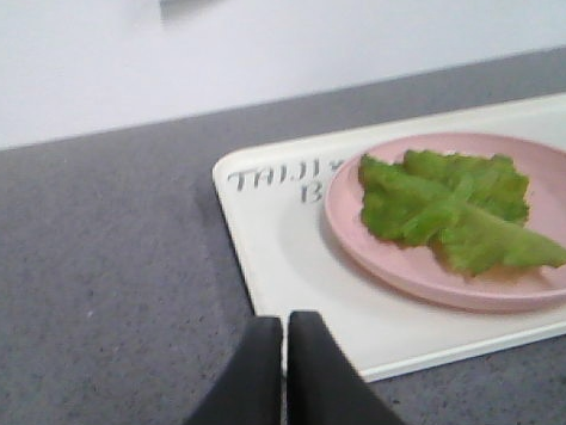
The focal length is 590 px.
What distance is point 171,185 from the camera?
48.8 cm

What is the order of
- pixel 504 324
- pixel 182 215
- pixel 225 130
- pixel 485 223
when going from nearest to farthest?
pixel 504 324 → pixel 485 223 → pixel 182 215 → pixel 225 130

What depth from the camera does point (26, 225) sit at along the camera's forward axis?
45.0cm

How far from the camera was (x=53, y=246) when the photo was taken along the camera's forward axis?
1.391 ft

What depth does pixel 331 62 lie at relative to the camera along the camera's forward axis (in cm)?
63.3

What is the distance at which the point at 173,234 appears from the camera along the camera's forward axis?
1.398ft

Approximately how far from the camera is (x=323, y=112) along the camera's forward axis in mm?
594

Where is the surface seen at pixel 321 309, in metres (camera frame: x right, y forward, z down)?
(0.023, 0.347, 0.057)

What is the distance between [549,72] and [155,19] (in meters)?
0.42

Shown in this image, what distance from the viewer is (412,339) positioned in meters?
0.32

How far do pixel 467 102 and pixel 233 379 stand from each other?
1.831 feet

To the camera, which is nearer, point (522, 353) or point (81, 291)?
point (522, 353)

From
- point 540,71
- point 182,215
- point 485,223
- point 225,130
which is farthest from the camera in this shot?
point 540,71

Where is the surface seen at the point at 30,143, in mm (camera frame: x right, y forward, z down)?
(-246, 576, -67)

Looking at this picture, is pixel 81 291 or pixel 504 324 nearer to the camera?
pixel 504 324

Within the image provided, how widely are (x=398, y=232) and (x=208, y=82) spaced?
0.30m

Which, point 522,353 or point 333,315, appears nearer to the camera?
point 522,353

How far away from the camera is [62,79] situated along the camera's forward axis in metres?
0.56

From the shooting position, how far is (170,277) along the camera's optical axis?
38.5 cm

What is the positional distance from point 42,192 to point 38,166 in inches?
2.10

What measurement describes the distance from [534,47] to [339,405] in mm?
721

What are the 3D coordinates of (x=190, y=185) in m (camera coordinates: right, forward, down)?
(-0.076, 0.486, -0.022)

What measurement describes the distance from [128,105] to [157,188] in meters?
0.14
